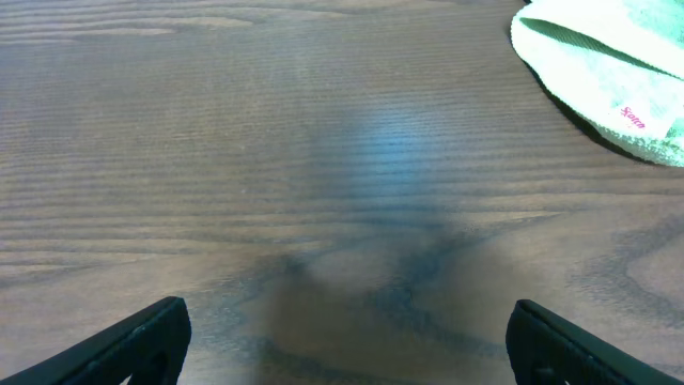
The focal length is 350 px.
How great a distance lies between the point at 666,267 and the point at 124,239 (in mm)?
286

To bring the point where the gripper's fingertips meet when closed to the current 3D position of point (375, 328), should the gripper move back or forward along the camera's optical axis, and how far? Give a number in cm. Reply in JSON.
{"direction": "forward", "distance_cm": 7.2}

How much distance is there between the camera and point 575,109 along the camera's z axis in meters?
0.218

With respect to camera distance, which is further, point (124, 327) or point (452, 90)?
point (452, 90)

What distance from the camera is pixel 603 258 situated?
0.177 m

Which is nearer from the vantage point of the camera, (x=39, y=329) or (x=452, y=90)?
(x=39, y=329)

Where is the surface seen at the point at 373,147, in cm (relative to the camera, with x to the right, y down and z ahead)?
(1.7, -2.8, 21.3)

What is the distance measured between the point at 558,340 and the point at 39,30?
390mm

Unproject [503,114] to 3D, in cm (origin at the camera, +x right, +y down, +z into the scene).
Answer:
(10.1, -5.0, 22.0)

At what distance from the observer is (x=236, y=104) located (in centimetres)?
23.3

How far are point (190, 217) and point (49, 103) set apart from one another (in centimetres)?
14.9

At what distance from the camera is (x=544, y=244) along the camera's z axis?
182 millimetres

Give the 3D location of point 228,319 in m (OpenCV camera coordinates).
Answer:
(-0.058, 0.063, 0.171)

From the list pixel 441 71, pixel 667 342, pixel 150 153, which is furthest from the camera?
pixel 441 71

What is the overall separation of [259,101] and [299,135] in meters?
0.041

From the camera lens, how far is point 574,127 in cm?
21.3

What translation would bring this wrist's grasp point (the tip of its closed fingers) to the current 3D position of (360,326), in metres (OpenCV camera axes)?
(0.008, 0.031, 0.072)

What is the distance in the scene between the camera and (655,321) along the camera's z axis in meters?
0.163

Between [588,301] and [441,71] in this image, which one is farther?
[441,71]

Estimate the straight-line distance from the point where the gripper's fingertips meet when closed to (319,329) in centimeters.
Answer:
8.0

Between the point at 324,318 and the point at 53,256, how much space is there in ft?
0.508

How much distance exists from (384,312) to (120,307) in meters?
0.134

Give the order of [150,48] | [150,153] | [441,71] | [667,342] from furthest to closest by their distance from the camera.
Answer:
[150,48], [441,71], [150,153], [667,342]

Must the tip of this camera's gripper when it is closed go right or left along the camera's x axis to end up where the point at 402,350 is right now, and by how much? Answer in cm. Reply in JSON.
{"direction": "right", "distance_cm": 2.8}

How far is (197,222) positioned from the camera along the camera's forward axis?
195 millimetres

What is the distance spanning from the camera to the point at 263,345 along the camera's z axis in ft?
0.542

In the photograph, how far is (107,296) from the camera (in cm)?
17.9
